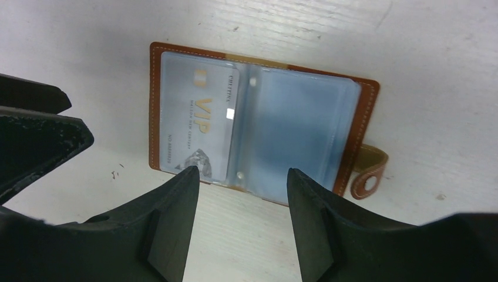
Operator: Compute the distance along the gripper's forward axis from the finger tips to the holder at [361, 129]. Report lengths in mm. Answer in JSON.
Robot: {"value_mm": 32}
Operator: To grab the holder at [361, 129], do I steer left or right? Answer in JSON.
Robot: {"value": "right"}
